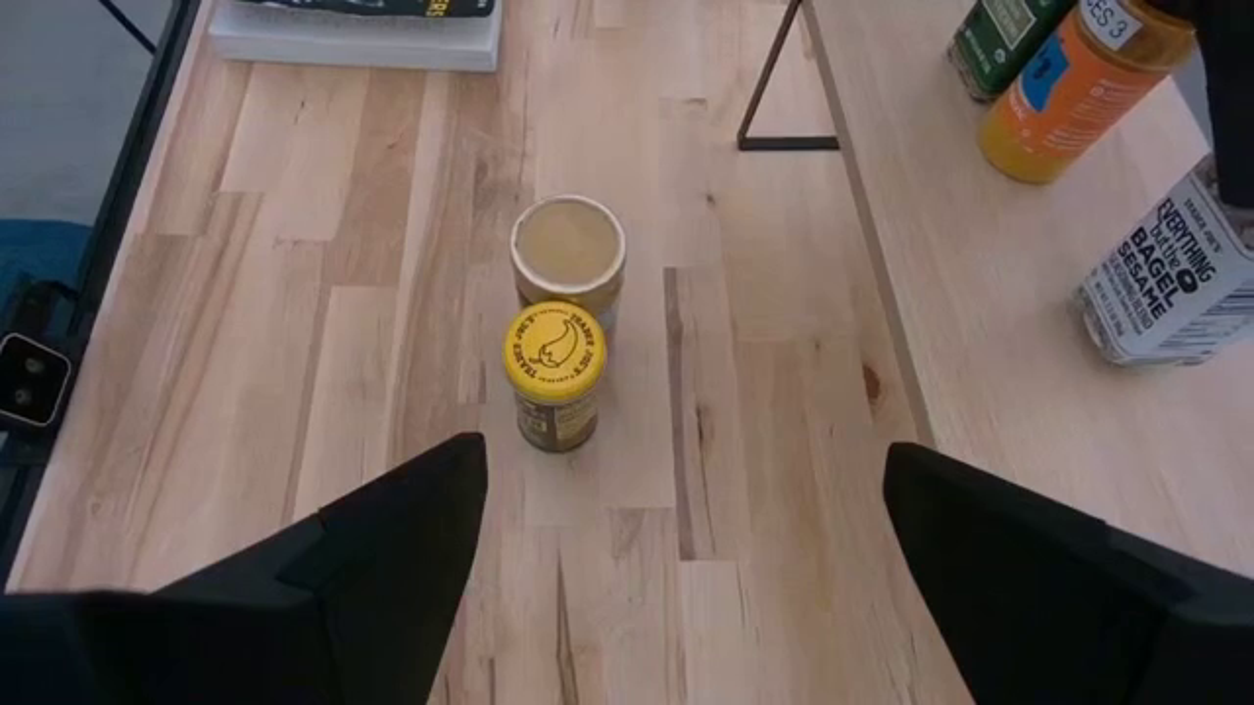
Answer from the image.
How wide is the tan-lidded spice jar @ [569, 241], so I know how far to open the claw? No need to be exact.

approximately 2 inches

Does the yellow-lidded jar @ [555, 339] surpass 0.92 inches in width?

yep

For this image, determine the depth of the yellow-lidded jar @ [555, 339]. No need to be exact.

approximately 12 inches

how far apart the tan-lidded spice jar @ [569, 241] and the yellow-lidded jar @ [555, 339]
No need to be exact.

approximately 2 inches

